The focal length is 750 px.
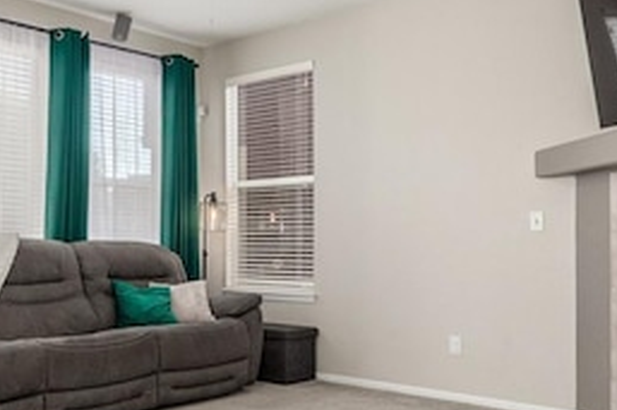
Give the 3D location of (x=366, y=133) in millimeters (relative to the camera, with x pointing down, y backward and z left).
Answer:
(-498, -5437, -364)

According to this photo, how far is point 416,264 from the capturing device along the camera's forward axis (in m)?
5.17

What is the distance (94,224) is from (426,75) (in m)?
2.51

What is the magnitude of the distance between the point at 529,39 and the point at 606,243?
128cm

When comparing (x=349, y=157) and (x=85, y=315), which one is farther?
(x=349, y=157)

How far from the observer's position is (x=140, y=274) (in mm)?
5136

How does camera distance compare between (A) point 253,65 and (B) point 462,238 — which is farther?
(A) point 253,65

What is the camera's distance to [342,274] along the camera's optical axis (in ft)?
18.2

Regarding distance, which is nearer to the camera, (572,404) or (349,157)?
(572,404)

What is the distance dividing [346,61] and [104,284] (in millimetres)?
2334

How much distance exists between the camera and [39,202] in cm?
492

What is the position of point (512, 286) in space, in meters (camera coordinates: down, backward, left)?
(0.49, -4.77, -1.17)

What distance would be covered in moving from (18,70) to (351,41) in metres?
2.34

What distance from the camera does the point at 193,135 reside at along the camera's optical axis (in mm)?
6092

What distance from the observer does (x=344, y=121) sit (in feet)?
18.2

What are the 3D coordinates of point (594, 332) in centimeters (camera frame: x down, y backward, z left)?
(69, -438, -148)

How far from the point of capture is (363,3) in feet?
17.8

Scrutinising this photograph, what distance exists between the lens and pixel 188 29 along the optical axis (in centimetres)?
589

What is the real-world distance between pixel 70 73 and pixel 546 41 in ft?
9.90

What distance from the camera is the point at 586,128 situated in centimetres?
453

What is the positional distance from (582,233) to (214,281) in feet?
9.48
